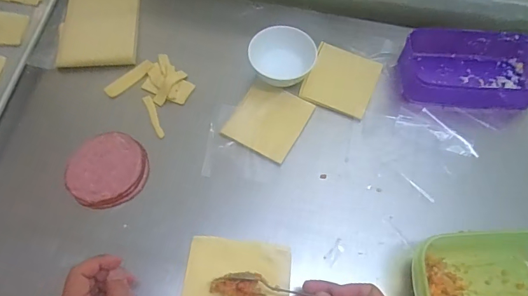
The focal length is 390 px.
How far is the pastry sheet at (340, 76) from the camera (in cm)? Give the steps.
Edges: (308, 74), (371, 97)
Actual size ≈ 10.4 cm
Apparent size = √((371 - 308)² + (97 - 74)²) = 67 px
Depth = focal length × actual size / apparent size = 390 × 10.4 / 67 = 60.5 cm
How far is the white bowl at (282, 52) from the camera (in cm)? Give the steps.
Edges: (247, 55), (317, 55)
Actual size ≈ 10.4 cm
Apparent size = 317 - 247 = 70 px
Depth = focal length × actual size / apparent size = 390 × 10.4 / 70 = 57.9 cm
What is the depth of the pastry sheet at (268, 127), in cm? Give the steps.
Edges: (238, 103), (299, 135)
Actual size ≈ 10.0 cm
Apparent size = √((299 - 238)² + (135 - 103)²) = 69 px
Depth = focal length × actual size / apparent size = 390 × 10.0 / 69 = 56.5 cm
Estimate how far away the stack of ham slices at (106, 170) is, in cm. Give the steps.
Edges: (65, 170), (149, 170)
Actual size ≈ 11.3 cm
Apparent size = 149 - 65 = 84 px
Depth = focal length × actual size / apparent size = 390 × 11.3 / 84 = 52.5 cm
